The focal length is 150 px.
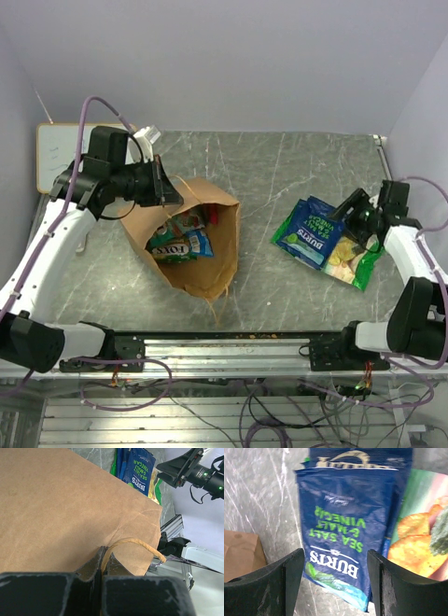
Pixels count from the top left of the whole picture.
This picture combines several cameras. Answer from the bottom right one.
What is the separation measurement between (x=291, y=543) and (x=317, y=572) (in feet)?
0.465

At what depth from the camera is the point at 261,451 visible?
319 millimetres

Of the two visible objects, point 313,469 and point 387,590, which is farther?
point 313,469

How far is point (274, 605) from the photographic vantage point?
8.3cm

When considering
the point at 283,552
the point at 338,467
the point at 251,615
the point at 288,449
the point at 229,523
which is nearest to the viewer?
the point at 251,615

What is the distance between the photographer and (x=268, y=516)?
37.9cm

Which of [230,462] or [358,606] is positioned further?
[230,462]

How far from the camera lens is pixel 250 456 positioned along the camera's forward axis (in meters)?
0.344

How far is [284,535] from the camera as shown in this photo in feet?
1.193

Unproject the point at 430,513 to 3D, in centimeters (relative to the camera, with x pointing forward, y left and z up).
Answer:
(14.9, -9.5, 1.8)

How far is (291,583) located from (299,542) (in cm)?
23.2

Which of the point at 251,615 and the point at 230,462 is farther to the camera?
the point at 230,462

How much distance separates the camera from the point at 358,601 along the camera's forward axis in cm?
21.4

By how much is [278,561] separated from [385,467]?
0.448ft

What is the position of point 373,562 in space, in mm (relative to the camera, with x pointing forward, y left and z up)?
(118, -29, -24)

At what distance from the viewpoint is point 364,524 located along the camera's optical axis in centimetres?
17.6

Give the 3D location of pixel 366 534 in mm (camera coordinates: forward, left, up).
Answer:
(180, -36, -2)

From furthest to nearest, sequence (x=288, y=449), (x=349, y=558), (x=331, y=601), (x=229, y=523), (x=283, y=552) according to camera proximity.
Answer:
1. (x=229, y=523)
2. (x=283, y=552)
3. (x=331, y=601)
4. (x=288, y=449)
5. (x=349, y=558)

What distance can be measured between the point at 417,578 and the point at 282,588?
0.252ft

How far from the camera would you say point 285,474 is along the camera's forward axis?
0.981ft

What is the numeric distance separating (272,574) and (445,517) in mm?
155

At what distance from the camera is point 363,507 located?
165 millimetres

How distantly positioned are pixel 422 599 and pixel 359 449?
0.553ft
